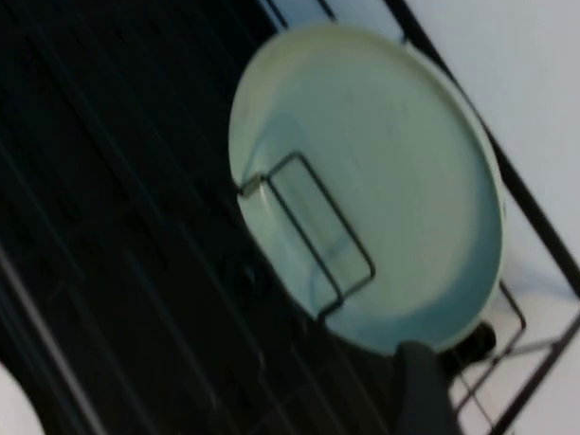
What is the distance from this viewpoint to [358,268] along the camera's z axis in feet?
1.332

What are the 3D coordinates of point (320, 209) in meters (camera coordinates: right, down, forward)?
(0.022, -0.006, 0.417)

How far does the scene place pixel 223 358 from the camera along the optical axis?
0.391 metres

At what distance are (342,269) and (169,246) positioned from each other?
0.409 ft

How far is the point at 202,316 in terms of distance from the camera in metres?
0.394

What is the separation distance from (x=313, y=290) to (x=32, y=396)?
201mm

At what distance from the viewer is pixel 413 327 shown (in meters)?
0.378

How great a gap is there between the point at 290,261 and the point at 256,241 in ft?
0.099

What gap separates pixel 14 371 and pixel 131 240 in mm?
110

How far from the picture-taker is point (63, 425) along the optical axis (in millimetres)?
311

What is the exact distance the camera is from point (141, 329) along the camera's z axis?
371 millimetres

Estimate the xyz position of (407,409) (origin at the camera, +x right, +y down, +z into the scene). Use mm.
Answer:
(18, 29, 87)

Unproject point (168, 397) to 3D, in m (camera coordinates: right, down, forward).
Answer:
(-0.077, 0.114, 0.363)

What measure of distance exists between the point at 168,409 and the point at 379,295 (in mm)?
158

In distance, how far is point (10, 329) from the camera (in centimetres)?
32.2

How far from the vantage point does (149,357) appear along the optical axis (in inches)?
14.45

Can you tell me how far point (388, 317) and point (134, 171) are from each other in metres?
0.205

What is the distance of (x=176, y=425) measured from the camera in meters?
0.361
